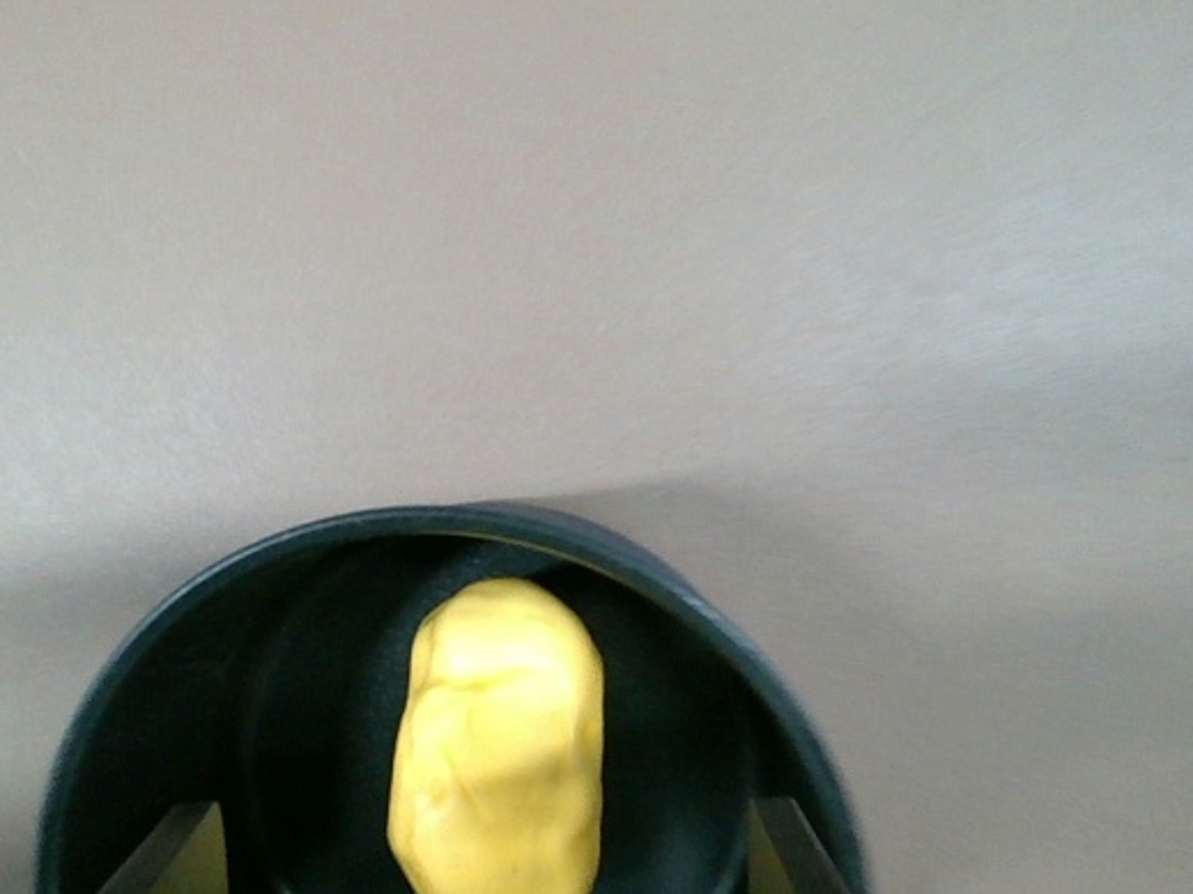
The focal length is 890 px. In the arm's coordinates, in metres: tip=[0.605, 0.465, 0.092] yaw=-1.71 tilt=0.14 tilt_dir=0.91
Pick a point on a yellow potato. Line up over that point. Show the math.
Yellow potato: at (497, 766)
Going straight down, the gripper lands at: (519, 741)
Error right in the picture: about -0.005 m
Error up in the picture: about -0.006 m
Picture right, in the arm's axes = (cos(yaw), sin(yaw)) = (cos(-1.71), sin(-1.71)) = (-0.139, -0.990)
Picture up, in the arm's axes = (-sin(yaw), cos(yaw)) = (0.990, -0.139)
Move = error right * picture right + error up * picture up = -0.005 * (-0.139, -0.990) + (-0.006) * (0.990, -0.139) = (-0.005, 0.006) m
New position = tip + move = (0.605, 0.465) + (-0.005, 0.006) = (0.600, 0.471) m
Length of the move = sqrt((-0.005)^2 + 0.006^2) = 0.008 m
Lined up already (within 0.02 m)? 0.008 < 0.02, so yes
